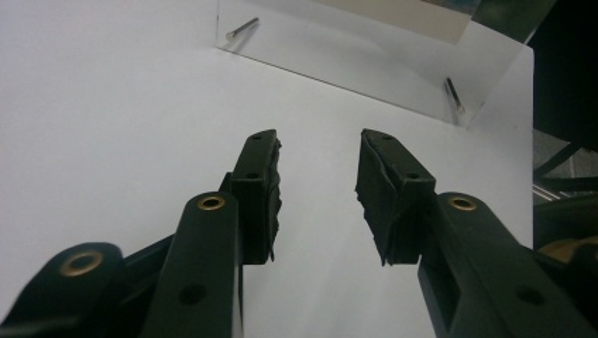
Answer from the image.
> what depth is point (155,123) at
About 219 millimetres from the camera.
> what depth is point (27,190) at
About 172 millimetres from the camera.
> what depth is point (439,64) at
About 255 millimetres from the camera.
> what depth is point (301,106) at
About 259 millimetres from the camera.
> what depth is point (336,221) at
About 195 millimetres from the camera.
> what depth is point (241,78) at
About 268 millimetres from the camera.
